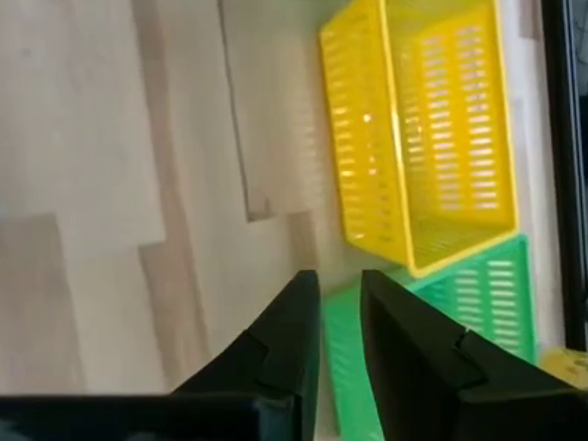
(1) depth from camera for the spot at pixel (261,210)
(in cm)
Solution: 25.0 cm
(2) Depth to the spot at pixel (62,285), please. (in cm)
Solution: 19.1 cm
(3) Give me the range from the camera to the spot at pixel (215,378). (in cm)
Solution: 6.1 cm
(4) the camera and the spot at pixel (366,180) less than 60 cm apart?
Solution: yes
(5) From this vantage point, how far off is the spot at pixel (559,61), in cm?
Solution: 44.4 cm
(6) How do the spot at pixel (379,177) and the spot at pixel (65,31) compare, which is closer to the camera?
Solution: the spot at pixel (65,31)
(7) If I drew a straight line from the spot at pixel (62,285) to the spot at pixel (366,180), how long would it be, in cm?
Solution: 15.2 cm
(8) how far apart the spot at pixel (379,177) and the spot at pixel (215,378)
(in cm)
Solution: 19.5 cm
